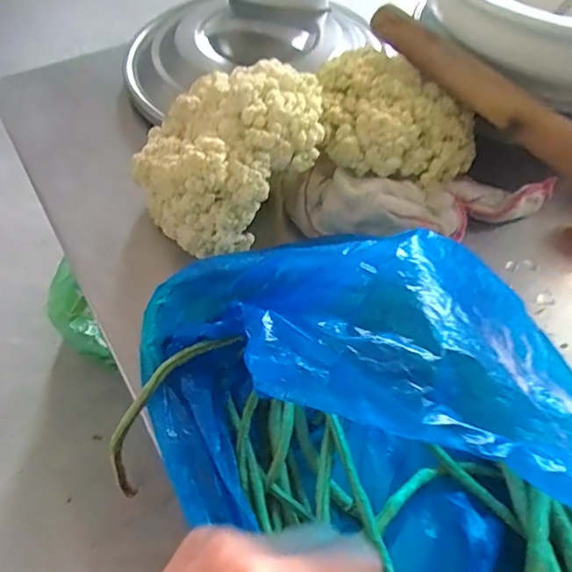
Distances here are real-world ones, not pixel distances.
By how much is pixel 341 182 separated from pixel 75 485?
918 millimetres

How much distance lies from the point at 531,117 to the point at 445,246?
174 mm

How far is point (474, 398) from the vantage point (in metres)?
0.20

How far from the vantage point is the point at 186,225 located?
0.37 meters

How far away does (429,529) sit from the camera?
10.19 inches

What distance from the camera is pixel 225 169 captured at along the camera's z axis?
0.34 metres

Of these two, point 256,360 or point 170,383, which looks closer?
point 256,360

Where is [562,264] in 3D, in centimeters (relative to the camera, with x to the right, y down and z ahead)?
(21.3, -1.7, 40.1)

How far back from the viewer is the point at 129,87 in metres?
0.50

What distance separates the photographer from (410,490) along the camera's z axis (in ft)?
0.89

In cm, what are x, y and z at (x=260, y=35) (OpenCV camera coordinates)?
(-2.5, -25.1, 52.3)

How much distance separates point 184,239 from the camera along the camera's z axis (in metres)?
0.37

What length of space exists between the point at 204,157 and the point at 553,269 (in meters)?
0.27

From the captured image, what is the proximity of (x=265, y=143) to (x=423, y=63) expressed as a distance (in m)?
0.17

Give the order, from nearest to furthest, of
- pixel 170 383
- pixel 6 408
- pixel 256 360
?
1. pixel 256 360
2. pixel 170 383
3. pixel 6 408

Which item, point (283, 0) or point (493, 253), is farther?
point (283, 0)

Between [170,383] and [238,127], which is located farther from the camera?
[238,127]

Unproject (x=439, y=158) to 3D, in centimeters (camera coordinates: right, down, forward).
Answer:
(11.6, -9.6, 39.1)

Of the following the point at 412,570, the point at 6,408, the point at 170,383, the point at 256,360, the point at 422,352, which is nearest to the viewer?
the point at 422,352

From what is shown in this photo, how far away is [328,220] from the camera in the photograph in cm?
38.8

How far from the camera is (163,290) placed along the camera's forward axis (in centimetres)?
31.7

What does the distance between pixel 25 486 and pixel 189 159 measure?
93.3 centimetres

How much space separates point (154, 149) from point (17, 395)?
1.06 metres
